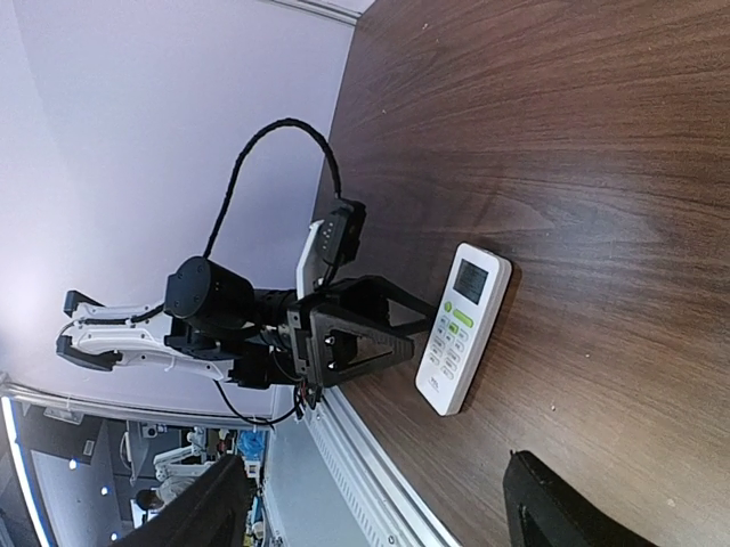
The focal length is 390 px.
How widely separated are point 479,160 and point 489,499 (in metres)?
0.284

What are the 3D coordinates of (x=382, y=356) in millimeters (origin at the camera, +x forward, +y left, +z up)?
(287, -9, -64)

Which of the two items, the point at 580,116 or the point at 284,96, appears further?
the point at 284,96

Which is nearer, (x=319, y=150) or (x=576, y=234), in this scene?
(x=576, y=234)

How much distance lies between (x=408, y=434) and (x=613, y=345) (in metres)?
0.240

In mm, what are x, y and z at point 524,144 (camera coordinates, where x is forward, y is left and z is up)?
(276, -120, 99)

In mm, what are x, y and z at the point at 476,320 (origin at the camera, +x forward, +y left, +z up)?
(282, -79, -37)

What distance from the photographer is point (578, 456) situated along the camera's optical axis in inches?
7.65

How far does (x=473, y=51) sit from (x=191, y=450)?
1526mm

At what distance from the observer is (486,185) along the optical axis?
0.315 meters

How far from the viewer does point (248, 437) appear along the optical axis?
0.978m

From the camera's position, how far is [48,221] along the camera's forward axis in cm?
63.1

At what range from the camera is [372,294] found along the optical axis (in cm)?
36.6

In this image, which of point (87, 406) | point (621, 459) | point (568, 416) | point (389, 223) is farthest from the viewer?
point (87, 406)

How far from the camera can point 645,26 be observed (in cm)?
17.1

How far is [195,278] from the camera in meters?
0.306

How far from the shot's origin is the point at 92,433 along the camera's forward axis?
764 mm

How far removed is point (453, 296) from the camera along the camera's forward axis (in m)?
0.312

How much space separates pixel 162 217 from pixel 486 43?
0.695 m

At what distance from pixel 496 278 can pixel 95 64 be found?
88.9 centimetres

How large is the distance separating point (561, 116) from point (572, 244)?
0.095 m

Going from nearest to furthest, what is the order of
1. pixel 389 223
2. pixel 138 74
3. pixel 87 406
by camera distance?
pixel 389 223 < pixel 138 74 < pixel 87 406

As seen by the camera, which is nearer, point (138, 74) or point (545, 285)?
point (545, 285)
